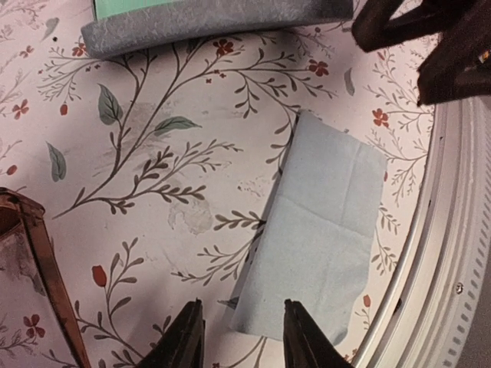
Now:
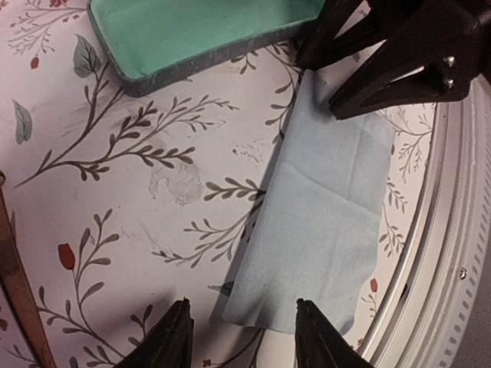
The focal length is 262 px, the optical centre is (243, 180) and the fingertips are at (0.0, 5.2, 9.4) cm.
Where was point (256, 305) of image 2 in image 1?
[258, 316]
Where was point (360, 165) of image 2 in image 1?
[352, 194]
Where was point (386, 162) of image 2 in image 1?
[378, 189]
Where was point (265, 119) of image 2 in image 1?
[265, 159]
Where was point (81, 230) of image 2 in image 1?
[112, 254]
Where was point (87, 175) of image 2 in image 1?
[116, 210]
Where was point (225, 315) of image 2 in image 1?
[231, 324]
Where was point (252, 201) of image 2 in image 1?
[255, 230]
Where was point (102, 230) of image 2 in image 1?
[129, 255]
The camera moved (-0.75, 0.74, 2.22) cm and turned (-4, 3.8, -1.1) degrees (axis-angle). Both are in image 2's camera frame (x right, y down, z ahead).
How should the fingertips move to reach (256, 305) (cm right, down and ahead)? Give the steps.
Same point in image 1: (258, 316)
Lens distortion: large, but it has little effect on this depth
Without the rotation = (258, 316) rotated by (4, -3.8, 1.1) degrees = (238, 293)
Parallax in x = 238 − 256 = -18 px
Pixels from centre = 238 − 243 = -5 px
Depth = (focal length × move right − pixels from centre × move ahead) / parallax = (262 × (-0.75) − (-5) × 2.22) / (-18) = (-196.5 − (-11.1)) / (-18) = -185.4 / (-18) = 10.3 cm
Right of the camera ≈ 0.6 cm
Down from the camera ≈ 5.3 cm
Offset = (right, down, depth) − fingertips = (0.6, 5.3, 10.3) − (0.0, 5.2, 9.4) = (0.6, 0.1, 0.9) cm
Between the fingers? maybe
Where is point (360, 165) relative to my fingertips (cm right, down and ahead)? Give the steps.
Same point in image 1: (352, 194)
Lens distortion: small
Without the rotation = (352, 194) rotated by (4, -3.8, 1.1) degrees = (332, 177)
Parallax in x = 332 − 360 = -28 px
Pixels from centre = 332 − 243 = 89 px
Depth = (focal length × move right − pixels from centre × move ahead) / parallax = (262 × (-0.75) − 89 × 2.22) / (-28) = (-196.5 − 197.58) / (-28) = -394.08 / (-28) = 14.1 cm
Right of the camera ≈ 6.8 cm
Down from the camera ≈ -0.8 cm
Offset = (right, down, depth) − fingertips = (6.8, -0.8, 14.1) − (0.0, 5.2, 9.4) = (6.8, -6.0, 4.7) cm
Between the fingers? no
